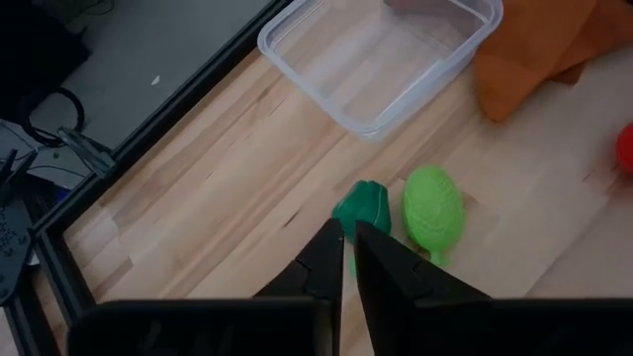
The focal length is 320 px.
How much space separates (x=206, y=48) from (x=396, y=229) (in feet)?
5.835

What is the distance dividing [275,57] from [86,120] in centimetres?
193.3

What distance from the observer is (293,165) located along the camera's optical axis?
1.095 ft

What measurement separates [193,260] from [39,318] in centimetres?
18.0

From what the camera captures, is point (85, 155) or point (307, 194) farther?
point (85, 155)

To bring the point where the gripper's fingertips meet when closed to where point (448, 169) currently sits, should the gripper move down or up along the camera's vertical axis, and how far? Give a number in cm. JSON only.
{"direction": "up", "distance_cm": 3.0}

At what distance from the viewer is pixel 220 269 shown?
31.4cm

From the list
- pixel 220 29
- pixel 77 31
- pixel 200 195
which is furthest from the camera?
pixel 77 31

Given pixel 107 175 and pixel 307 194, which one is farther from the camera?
pixel 107 175

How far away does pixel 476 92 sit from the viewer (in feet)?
1.020

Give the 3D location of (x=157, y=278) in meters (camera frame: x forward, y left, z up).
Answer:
(0.328, 0.166, -0.100)

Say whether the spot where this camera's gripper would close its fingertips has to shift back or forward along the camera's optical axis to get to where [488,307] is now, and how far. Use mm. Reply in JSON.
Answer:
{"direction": "back", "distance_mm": 73}

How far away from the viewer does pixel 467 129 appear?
0.300 metres

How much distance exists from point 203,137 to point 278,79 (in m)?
0.112

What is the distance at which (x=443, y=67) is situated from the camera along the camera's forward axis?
253 millimetres

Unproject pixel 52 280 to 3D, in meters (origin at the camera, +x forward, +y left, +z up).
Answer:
(0.333, 0.279, -0.104)

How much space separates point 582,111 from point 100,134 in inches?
78.43

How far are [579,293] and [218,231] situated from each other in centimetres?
31.3

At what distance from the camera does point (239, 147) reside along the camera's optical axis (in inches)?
14.13

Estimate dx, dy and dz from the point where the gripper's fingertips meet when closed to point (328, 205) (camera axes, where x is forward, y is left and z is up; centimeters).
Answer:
(19.9, 0.0, -0.4)

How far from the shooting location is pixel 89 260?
1.170 feet

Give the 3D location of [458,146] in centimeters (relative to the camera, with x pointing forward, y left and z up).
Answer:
(29.7, -13.0, 3.2)

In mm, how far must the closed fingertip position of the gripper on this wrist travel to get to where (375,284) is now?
30

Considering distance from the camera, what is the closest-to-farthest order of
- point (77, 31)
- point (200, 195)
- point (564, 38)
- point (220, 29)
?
point (564, 38)
point (200, 195)
point (220, 29)
point (77, 31)

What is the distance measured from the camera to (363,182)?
0.926ft

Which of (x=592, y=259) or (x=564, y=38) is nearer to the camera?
(x=592, y=259)

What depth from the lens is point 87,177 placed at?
0.373 m
